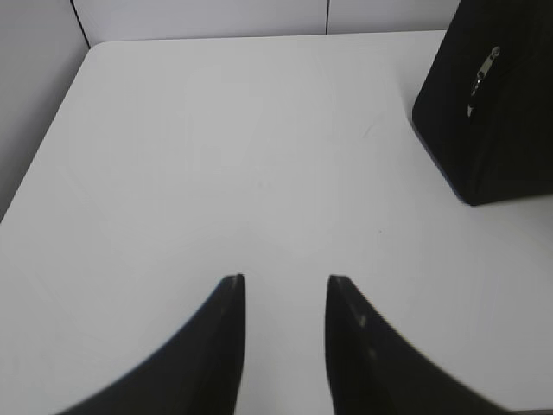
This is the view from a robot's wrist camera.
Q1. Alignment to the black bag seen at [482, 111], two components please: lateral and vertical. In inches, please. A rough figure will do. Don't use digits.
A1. right by seven inches / up by zero inches

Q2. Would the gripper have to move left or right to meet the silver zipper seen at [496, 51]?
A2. right

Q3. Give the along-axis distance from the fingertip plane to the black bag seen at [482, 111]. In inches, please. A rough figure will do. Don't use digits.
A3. twelve inches

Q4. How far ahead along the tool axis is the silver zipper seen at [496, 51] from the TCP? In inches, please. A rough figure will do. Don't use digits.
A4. eleven inches

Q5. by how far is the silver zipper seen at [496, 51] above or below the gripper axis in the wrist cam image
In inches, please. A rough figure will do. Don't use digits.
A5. up by two inches

